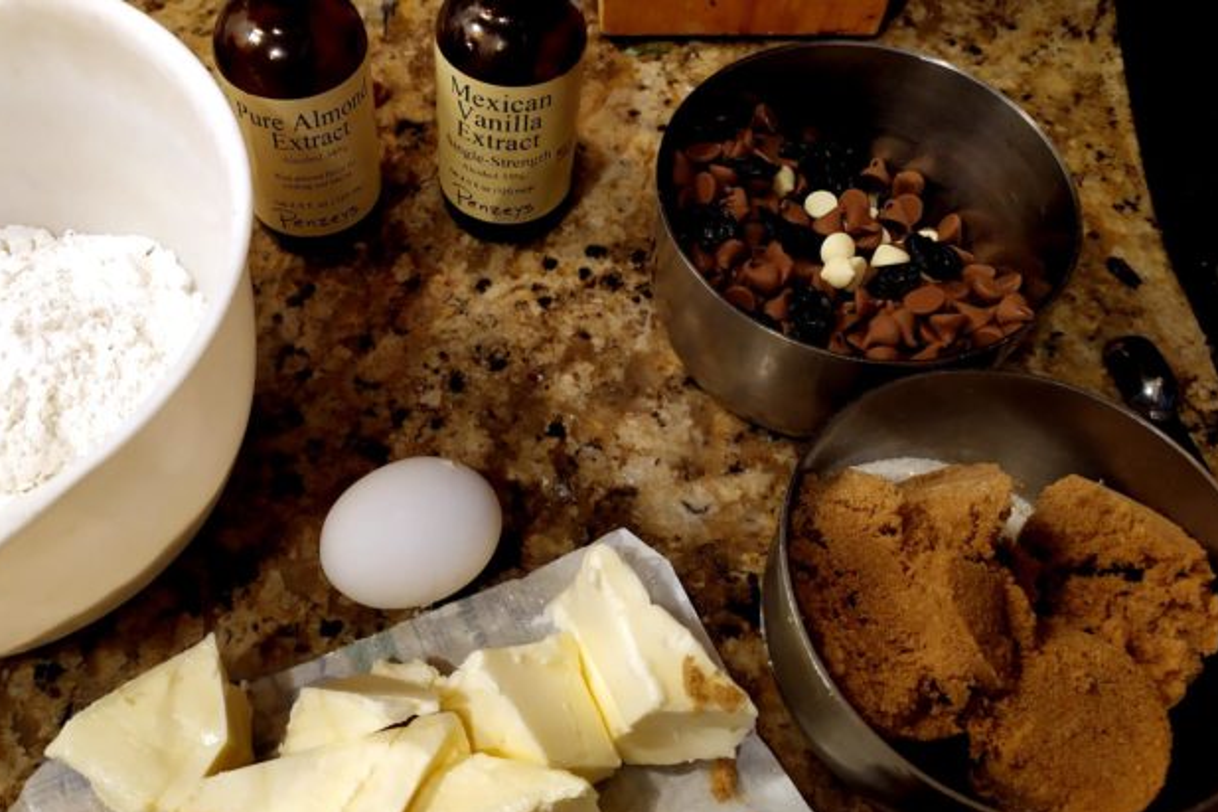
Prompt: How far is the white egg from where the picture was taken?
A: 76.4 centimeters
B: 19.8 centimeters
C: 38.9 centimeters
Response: C

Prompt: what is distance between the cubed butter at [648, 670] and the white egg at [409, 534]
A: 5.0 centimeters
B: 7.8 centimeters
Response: B

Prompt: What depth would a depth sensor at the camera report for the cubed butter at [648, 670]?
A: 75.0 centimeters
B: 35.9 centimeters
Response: B

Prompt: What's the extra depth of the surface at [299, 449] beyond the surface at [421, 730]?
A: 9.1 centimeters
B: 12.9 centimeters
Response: A

